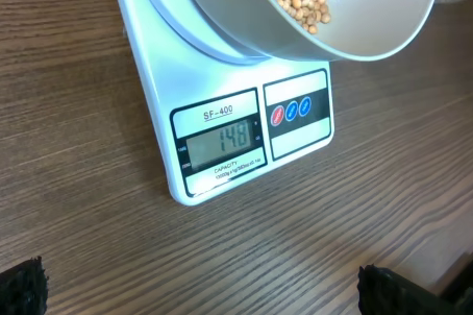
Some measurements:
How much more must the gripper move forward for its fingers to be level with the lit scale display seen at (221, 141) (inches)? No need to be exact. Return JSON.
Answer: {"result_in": 5}
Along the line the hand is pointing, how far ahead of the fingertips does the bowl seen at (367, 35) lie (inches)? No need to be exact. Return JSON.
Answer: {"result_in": 5}
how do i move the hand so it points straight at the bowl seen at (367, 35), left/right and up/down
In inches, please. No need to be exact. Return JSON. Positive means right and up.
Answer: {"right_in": 3, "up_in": 2}
